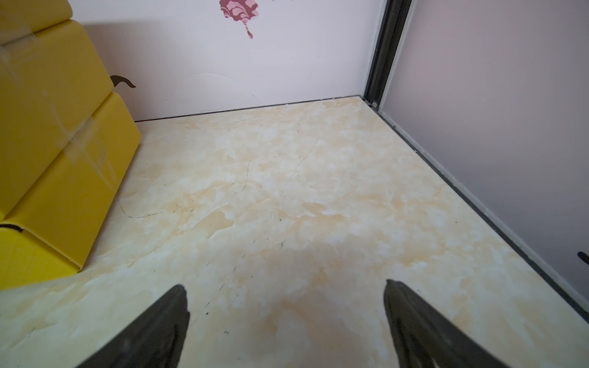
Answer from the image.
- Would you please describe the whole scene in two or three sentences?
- A cream, marble-patterned surface fills most of the view, with a yellow box-like stack at the left and pale panels behind and to the right. A reddish floral design is partly visible on the back panel, and a dark vertical strip stands near the far corner. Two dark gripper fingers reach in from the bottom edge.
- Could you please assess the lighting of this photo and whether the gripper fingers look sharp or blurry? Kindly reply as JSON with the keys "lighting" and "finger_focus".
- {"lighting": "bright enough to see the scene clearly", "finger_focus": "blurry"}
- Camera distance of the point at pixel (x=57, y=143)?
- 7.1 in
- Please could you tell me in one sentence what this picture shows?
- The picture shows a mostly clear, marble-patterned surface seen between two dark gripper fingers, with yellow boxes at the left and pale panels around it.
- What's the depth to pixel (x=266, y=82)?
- 17.0 in
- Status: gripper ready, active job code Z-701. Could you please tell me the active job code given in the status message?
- The active job code is Z-701.
